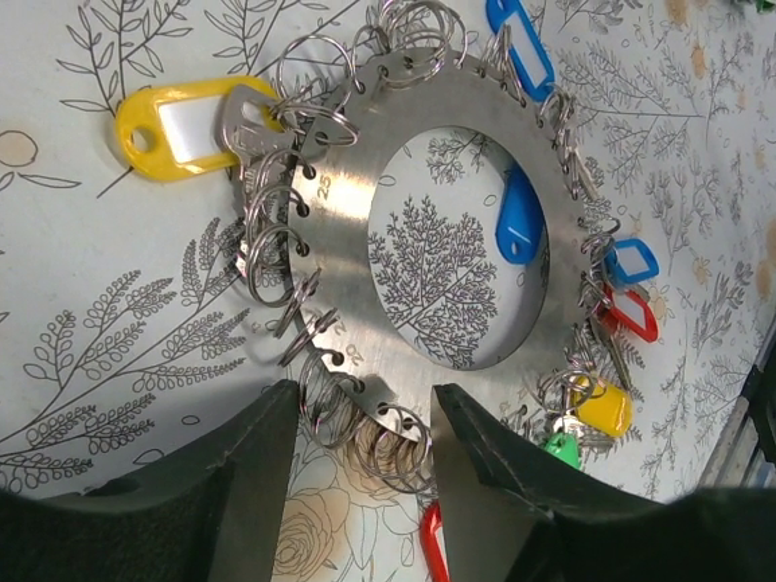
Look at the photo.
- To line the gripper up with the yellow key located at <166, 127> along the image's horizontal axis, should it move left or right?
- left
- Is the blue key located at <519, 225> currently left of the gripper?
- nope
- Tell me: is the blue key located at <519, 225> closer to or farther from the camera than the yellow key located at <166, 127>?
- farther
